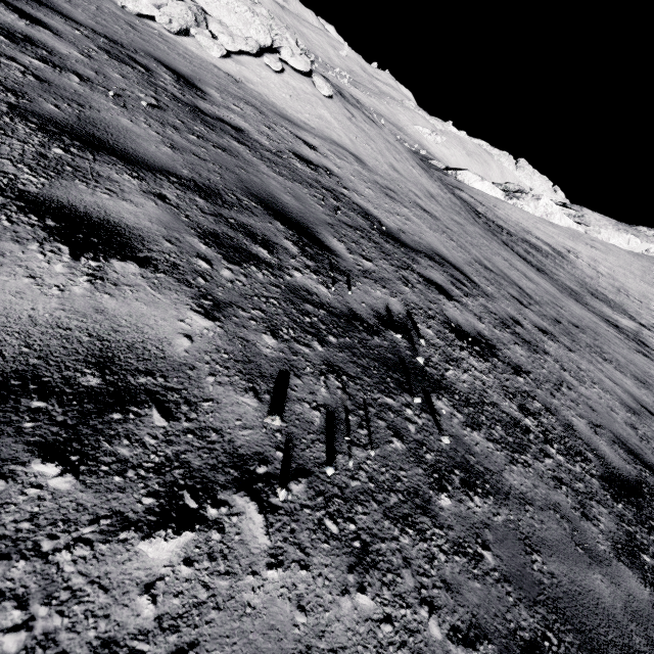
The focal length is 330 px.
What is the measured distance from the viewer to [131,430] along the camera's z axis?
1.09m

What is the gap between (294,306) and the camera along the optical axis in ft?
7.42

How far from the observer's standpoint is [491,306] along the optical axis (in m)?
5.71

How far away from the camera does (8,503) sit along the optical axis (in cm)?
83

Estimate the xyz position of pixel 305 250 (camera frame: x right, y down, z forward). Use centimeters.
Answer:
(-20, -70, 303)

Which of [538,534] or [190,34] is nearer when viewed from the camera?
[538,534]

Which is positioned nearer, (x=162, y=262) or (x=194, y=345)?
(x=194, y=345)

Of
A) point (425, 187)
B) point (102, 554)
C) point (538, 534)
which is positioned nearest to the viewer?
point (102, 554)

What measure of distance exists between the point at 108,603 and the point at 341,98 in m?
13.8

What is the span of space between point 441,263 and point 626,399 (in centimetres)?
514

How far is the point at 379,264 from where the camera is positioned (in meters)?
3.94

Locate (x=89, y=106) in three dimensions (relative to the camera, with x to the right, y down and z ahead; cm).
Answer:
(-201, -186, 276)

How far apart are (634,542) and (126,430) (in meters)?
3.73

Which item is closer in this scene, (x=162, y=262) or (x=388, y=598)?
(x=388, y=598)

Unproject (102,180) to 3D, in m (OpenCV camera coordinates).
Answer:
(-1.43, -0.94, 2.09)

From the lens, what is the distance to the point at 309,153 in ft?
20.1

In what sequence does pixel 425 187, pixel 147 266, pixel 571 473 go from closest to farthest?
1. pixel 147 266
2. pixel 571 473
3. pixel 425 187

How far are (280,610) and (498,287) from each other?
25.3ft

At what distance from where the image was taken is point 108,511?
92cm

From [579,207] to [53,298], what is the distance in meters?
46.3

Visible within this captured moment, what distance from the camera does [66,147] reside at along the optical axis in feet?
7.04

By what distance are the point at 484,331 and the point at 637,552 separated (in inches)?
101

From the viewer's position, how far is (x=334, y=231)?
3.86 metres
